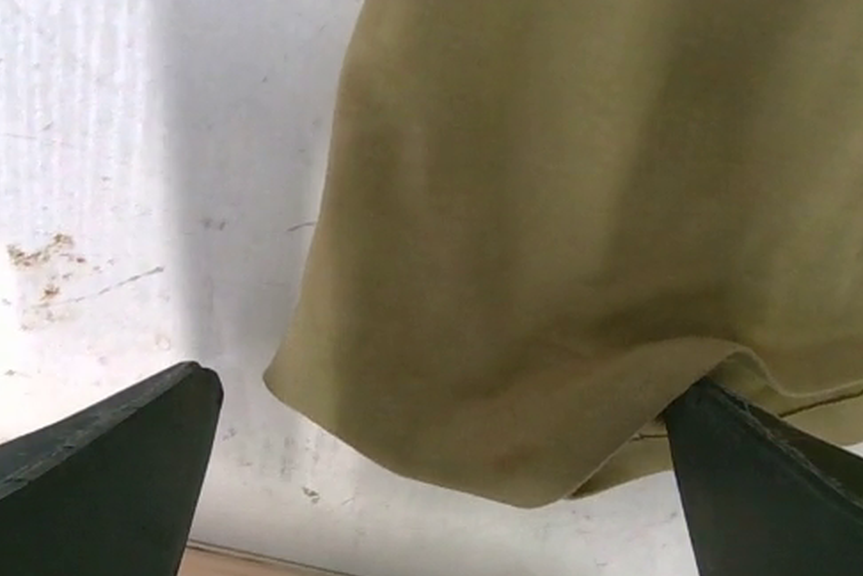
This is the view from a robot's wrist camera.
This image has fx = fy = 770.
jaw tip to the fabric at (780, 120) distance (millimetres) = 77
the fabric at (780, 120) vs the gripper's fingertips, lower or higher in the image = higher
